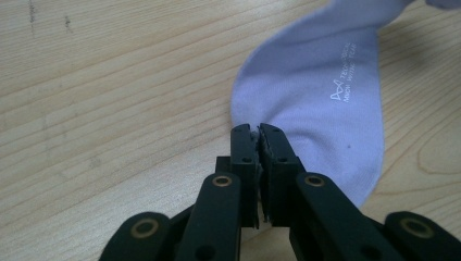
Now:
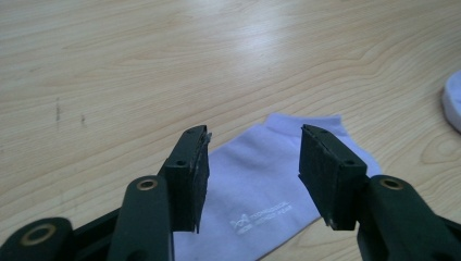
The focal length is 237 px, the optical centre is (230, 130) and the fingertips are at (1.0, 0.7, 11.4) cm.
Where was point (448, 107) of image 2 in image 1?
out of view
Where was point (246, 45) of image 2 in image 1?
out of view
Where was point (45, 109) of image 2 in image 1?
[13, 6]
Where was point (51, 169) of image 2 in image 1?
[27, 84]
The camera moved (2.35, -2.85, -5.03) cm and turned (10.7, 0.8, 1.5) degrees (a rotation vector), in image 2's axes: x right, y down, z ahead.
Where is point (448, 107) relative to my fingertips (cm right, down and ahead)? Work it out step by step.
Match in image 1: out of view, so can't triangulate
Depth: about 20.7 cm
Right of the camera: about 19.3 cm
Down from the camera: about -2.0 cm
Offset = (right, down, depth) - fingertips = (19.3, -2.0, 20.7) - (1.0, 0.7, 11.4) = (18.3, -2.7, 9.3) cm
Would the fingertips close on that exact spot? no
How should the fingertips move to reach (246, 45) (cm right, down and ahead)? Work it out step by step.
Match in image 1: out of view, so can't triangulate
Depth: about 27.2 cm
Right of the camera = (x - centre x) * depth / focal length = (246 - 230) * 27.2 / 237 = 1.8 cm
Down from the camera = (y - centre y) * depth / focal length = (45 - 130) * 27.2 / 237 = -9.8 cm
Offset = (right, down, depth) - fingertips = (1.8, -9.8, 27.2) - (1.0, 0.7, 11.4) = (0.8, -10.5, 15.8) cm
Would the fingertips close on that exact spot? no
